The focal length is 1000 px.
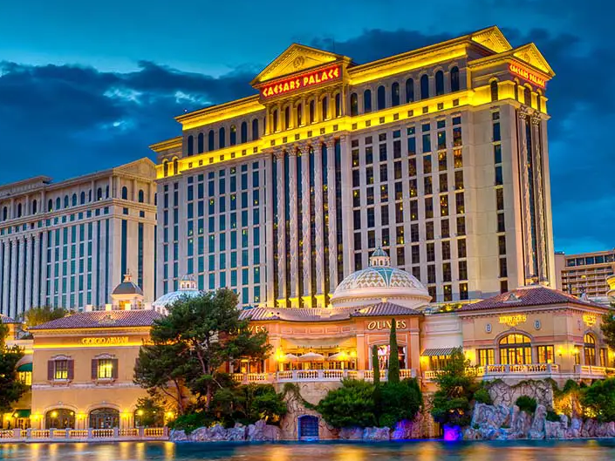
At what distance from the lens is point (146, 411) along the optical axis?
78505mm

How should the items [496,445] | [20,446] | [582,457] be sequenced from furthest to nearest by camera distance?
[20,446], [496,445], [582,457]

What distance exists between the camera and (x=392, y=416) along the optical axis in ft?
228

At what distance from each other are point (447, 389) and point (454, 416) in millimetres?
1898

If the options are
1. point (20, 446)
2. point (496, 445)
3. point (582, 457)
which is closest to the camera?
point (582, 457)

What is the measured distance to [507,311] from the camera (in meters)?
72.8

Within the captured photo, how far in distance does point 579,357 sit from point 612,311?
19.2 ft

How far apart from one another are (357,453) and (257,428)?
19.0m

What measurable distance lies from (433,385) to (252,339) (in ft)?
45.5

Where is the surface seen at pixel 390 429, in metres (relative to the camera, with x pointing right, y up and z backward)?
(5.75, -13.82, -69.19)

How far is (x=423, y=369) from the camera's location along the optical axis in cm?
7660

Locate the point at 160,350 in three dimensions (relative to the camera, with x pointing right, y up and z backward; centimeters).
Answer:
(-1123, -918, -7571)

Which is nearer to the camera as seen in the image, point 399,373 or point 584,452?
point 584,452

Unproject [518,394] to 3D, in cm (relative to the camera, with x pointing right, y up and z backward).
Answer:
(1441, -1120, -6809)

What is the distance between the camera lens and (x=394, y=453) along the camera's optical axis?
2126 inches

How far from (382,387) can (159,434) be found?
1863cm

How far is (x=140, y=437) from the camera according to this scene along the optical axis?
253ft

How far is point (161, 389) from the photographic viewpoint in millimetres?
79204

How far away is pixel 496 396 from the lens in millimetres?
68389

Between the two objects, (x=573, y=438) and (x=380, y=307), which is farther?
(x=380, y=307)

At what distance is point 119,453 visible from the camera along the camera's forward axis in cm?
5952

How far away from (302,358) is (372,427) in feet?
35.3
